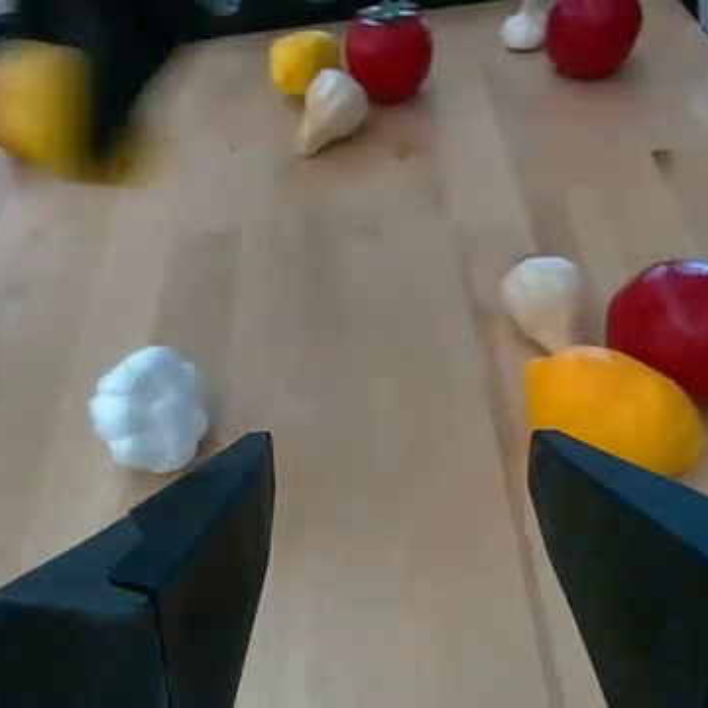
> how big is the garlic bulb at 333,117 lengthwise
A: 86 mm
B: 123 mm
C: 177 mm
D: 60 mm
D
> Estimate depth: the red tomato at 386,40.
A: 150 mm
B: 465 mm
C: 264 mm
B
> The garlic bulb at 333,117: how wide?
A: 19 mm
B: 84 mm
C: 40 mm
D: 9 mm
C
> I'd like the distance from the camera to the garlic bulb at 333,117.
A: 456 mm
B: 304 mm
A
